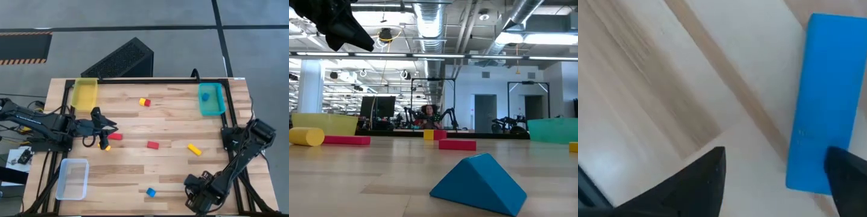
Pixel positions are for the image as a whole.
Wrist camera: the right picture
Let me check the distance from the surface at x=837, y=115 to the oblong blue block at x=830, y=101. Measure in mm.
6 mm
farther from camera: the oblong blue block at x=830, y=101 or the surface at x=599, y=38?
the surface at x=599, y=38
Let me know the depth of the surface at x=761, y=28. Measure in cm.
11.8 cm
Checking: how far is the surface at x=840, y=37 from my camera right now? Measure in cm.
9.5 cm
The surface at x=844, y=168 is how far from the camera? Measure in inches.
3.3 in
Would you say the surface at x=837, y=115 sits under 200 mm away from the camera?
yep
